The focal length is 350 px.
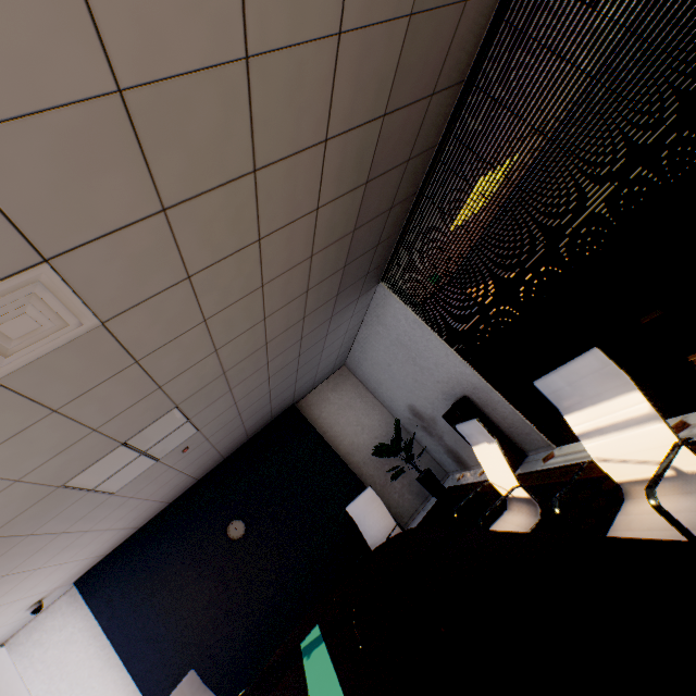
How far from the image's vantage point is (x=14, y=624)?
445cm

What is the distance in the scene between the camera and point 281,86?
1.55 meters

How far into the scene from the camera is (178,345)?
246 centimetres

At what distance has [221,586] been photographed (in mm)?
5207

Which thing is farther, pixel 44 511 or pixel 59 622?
pixel 59 622

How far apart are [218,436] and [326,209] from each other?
138 inches

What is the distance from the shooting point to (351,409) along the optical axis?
6969mm

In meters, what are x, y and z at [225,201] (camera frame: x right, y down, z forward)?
(-0.63, -0.76, 1.81)

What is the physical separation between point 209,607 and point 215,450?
226cm

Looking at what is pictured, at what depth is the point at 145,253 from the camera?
5.54ft

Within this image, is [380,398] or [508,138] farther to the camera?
[380,398]

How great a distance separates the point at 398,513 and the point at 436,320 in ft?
12.5

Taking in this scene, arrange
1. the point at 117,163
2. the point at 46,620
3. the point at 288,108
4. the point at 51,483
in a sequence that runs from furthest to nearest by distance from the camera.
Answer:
the point at 46,620 → the point at 51,483 → the point at 288,108 → the point at 117,163

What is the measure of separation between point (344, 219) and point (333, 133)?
0.84 meters

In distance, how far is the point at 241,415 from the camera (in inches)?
189

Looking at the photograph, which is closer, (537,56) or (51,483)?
(537,56)

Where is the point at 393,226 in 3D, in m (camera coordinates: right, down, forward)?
(0.48, -1.28, 3.67)

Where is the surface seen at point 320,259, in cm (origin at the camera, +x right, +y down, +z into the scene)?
(-24, -77, 304)

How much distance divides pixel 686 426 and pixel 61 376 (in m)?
4.30

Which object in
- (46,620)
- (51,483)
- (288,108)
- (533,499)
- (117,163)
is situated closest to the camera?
(117,163)

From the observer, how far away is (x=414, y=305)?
4.54 meters

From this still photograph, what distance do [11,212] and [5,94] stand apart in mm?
376

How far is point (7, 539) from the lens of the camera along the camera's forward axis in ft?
9.02
